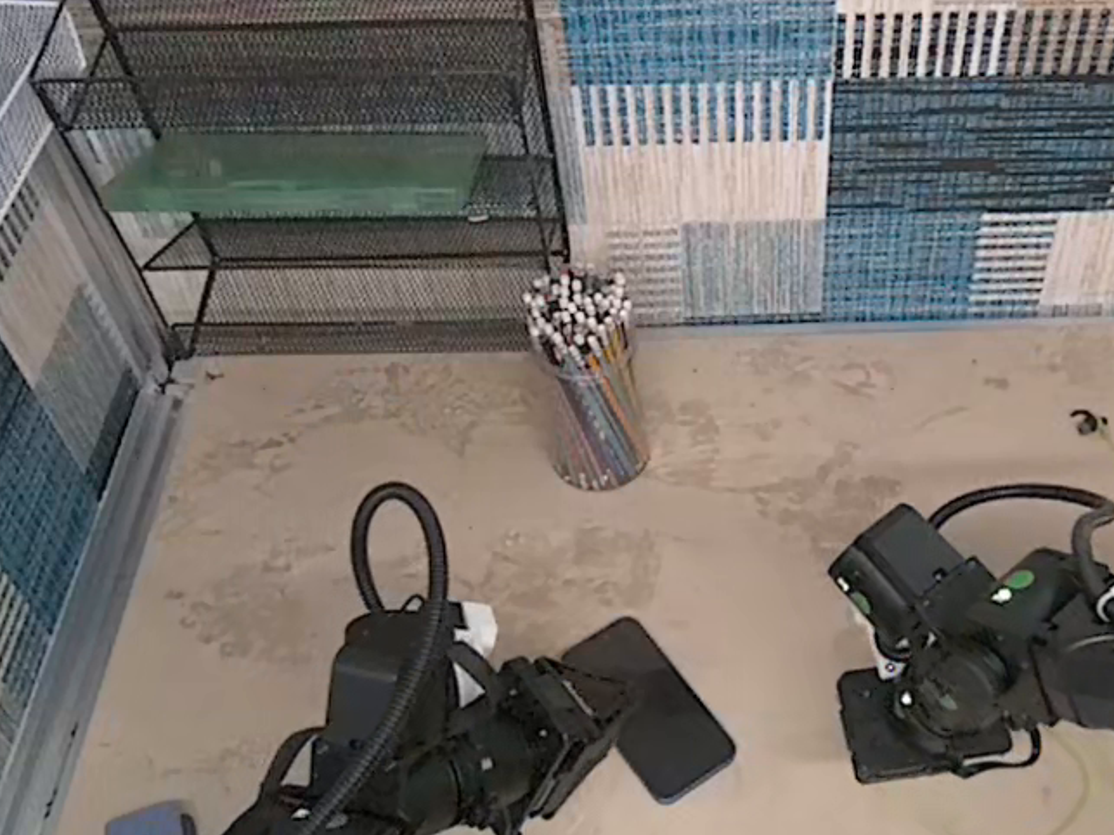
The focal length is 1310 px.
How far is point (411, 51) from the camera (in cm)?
104.2
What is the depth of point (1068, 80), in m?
1.08
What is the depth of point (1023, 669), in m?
0.65
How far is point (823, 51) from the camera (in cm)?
105.6
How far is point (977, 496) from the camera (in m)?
0.88
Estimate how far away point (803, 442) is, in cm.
115.7
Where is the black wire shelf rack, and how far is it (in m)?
(295, 155), 1.089 m
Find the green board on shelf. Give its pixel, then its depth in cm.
(205, 175), 99.6 cm
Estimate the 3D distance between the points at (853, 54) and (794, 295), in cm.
25.9
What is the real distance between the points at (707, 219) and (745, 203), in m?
0.04
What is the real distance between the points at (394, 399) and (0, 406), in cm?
31.2
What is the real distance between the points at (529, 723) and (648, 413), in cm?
46.6
